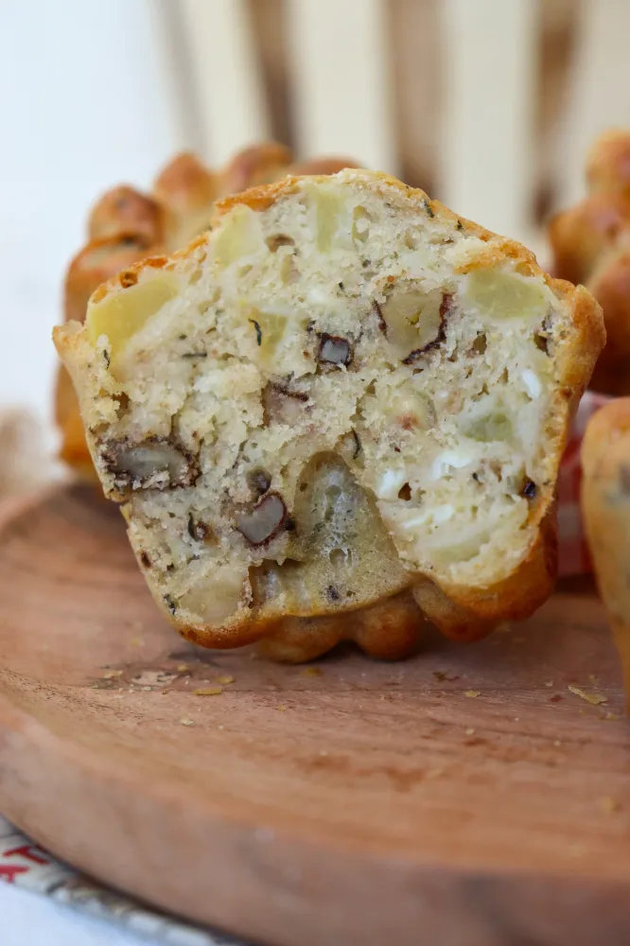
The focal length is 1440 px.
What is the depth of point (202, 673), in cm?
18.9
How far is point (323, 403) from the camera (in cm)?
18.2
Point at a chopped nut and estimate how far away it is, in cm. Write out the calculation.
Location: (148, 464)
Opposite edges: (101, 460), (198, 470)
Size in pixels = √((198 - 101)² + (470 - 460)²) = 98 px
Actual size ≈ 1.2 cm
Depth = focal length × actual size / size in pixels = 1440 × 1.2 / 98 = 17.6 cm
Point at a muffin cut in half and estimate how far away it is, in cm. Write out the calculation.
Location: (335, 416)
Opposite edges: (81, 409), (566, 424)
Size in pixels = √((566 - 81)² + (424 - 409)²) = 485 px
Actual size ≈ 6.1 cm
Depth = focal length × actual size / size in pixels = 1440 × 6.1 / 485 = 18.1 cm
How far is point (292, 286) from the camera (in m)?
0.180
